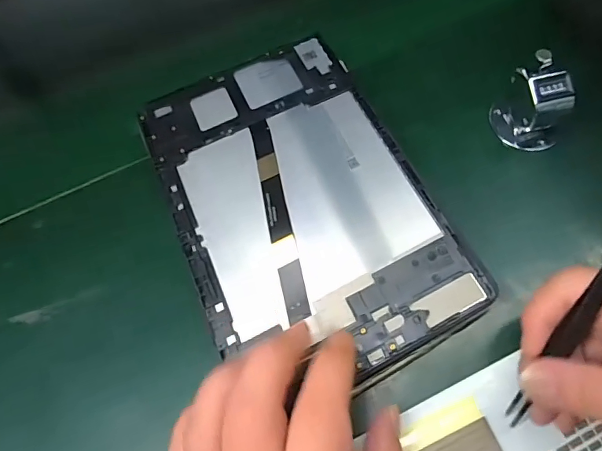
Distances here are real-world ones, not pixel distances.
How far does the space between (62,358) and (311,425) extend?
0.353 metres

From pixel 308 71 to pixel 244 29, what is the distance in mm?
771

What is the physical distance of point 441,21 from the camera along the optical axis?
1.553 ft

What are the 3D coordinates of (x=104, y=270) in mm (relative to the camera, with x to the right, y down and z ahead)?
(-194, 42, 501)

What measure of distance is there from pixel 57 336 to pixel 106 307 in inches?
1.96

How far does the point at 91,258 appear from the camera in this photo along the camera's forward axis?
0.493 meters

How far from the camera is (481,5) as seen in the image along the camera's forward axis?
1.435ft

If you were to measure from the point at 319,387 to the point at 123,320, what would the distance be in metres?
0.369

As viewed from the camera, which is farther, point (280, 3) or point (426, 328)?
point (280, 3)

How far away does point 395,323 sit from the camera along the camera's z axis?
0.255 m

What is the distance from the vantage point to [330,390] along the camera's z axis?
192 mm

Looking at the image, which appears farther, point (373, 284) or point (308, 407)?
point (373, 284)

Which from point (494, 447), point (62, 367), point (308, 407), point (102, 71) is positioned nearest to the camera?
point (308, 407)

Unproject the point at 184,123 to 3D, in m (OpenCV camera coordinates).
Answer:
(-0.082, -0.075, 0.338)

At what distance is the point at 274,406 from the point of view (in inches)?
7.52

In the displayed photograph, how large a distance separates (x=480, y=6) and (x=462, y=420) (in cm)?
39.9

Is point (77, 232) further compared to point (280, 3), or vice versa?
point (280, 3)

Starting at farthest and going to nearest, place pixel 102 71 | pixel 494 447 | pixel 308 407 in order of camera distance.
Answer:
1. pixel 102 71
2. pixel 494 447
3. pixel 308 407

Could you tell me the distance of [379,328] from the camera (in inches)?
10.02

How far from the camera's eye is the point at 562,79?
10.59 inches

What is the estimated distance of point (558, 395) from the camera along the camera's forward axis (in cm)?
20.1

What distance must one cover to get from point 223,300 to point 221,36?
87.8 centimetres

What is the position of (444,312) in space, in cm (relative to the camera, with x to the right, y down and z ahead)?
(8.1, 4.9, 25.3)
